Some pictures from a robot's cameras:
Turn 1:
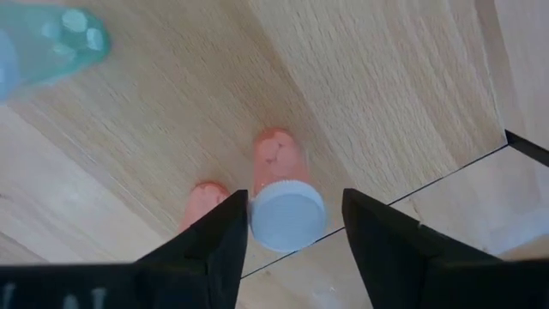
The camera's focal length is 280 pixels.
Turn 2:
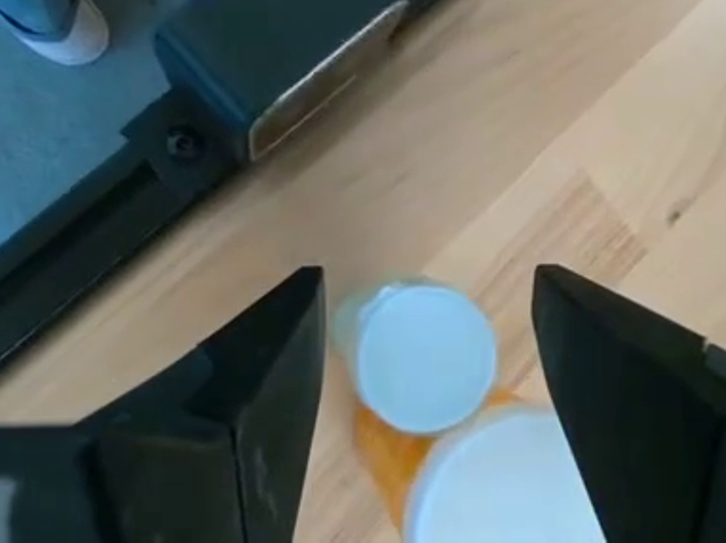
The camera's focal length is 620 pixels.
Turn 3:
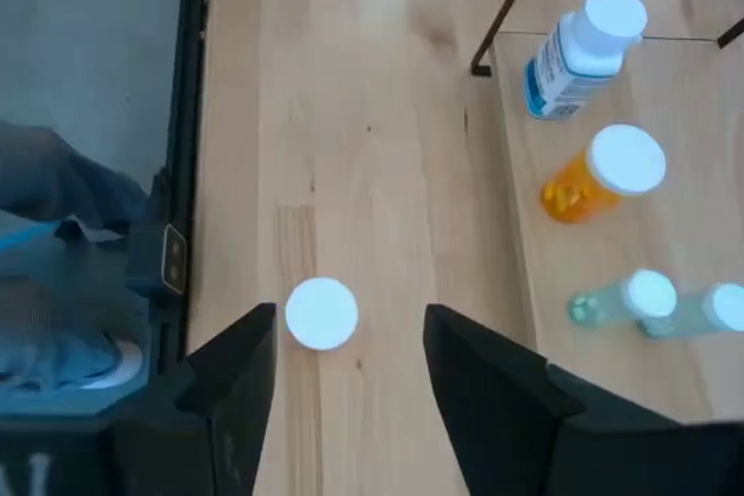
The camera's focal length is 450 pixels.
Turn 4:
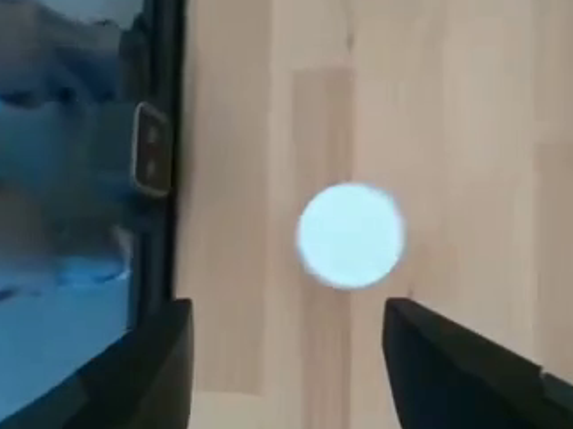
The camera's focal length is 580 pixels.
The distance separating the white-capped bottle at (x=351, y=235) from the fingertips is 5.6 inches.
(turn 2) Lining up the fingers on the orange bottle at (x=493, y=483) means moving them 0.4 inches to the right and 1.2 inches down.
